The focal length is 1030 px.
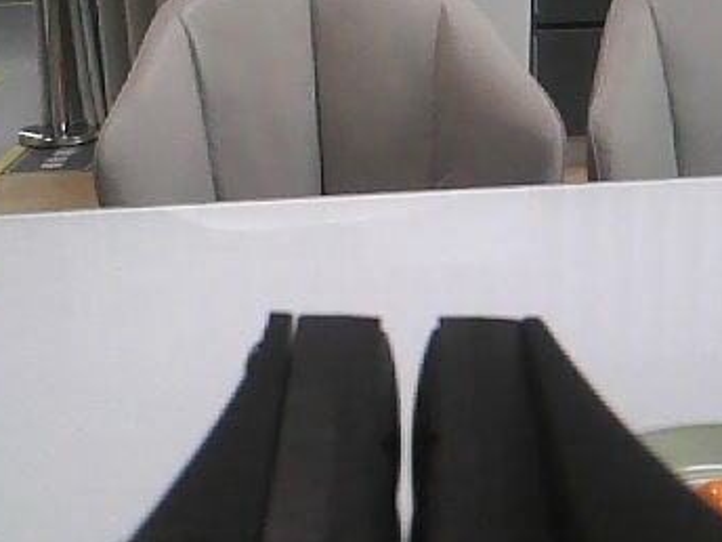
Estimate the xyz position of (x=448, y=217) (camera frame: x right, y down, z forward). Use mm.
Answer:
(71, -43, 832)

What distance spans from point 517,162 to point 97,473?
27.06 inches

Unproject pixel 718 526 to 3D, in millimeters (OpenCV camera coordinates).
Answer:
(26, 18, 76)

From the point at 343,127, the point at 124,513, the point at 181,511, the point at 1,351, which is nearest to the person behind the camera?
the point at 181,511

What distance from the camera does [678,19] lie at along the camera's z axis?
117.8 centimetres

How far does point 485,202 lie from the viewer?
86.1 cm

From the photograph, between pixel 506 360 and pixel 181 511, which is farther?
pixel 506 360

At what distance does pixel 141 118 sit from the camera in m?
1.054

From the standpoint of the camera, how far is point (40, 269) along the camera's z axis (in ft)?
2.457

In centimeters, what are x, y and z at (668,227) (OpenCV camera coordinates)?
(23.7, -3.3, 78.6)

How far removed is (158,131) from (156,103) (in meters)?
0.030

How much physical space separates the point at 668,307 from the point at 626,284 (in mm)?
44

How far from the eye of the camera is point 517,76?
110.8 cm

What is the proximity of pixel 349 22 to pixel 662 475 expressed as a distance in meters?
1.125

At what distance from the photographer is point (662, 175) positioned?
1162mm

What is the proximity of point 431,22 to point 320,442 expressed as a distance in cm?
109.7

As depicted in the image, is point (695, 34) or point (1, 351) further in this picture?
point (695, 34)

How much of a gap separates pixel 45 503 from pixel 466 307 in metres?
0.286

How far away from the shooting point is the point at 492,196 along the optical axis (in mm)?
878

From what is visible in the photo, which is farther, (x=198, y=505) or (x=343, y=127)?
(x=343, y=127)

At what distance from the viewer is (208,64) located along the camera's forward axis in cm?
112.1

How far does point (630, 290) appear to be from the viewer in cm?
68.1

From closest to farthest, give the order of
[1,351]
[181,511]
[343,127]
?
1. [181,511]
2. [1,351]
3. [343,127]
